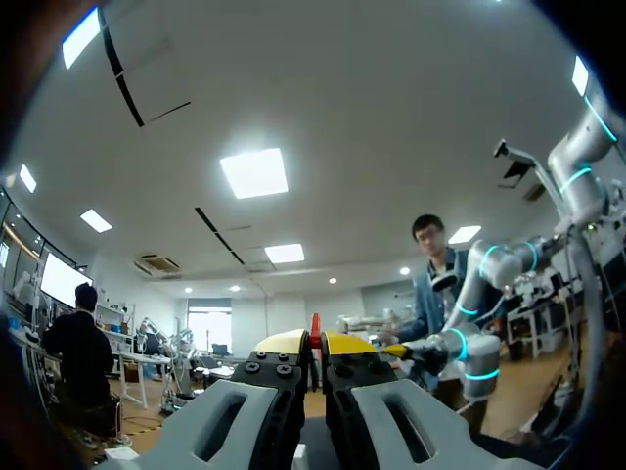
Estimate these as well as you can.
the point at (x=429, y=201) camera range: 9 ft
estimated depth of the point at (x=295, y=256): 12 ft
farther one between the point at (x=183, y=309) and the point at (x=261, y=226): The point at (x=183, y=309)
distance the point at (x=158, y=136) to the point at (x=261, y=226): 6 ft
